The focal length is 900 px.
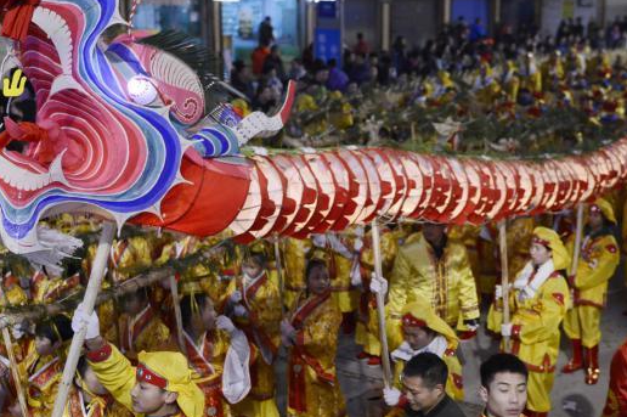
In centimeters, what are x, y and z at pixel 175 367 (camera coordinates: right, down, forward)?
(-60, 70, 397)

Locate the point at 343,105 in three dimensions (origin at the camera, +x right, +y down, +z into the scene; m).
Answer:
(0.34, -1.15, 10.13)

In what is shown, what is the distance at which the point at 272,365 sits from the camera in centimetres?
660

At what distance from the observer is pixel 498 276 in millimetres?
8471

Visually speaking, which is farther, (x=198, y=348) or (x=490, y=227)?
(x=490, y=227)

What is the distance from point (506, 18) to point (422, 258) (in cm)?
2360

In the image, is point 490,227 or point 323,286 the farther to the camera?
point 490,227

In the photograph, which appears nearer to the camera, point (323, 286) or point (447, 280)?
point (323, 286)

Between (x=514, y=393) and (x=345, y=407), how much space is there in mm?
2894

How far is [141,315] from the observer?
5.86 metres

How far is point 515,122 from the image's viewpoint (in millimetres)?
8825

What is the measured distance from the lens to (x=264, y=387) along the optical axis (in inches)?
257

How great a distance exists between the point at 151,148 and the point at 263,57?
13705mm

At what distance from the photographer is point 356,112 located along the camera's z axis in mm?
10013

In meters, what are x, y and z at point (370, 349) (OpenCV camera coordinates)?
(0.48, 1.20, 7.59)

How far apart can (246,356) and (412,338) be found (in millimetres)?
1029

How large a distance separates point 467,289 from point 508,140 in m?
1.43

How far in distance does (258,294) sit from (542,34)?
25.0 meters

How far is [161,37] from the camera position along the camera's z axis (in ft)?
12.3

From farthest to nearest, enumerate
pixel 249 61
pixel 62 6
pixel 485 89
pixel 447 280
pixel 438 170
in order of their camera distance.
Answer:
pixel 249 61
pixel 485 89
pixel 447 280
pixel 438 170
pixel 62 6

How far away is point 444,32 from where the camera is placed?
22.8 m

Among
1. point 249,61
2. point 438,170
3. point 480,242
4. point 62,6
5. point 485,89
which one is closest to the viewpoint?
point 62,6

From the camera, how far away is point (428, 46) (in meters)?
20.1
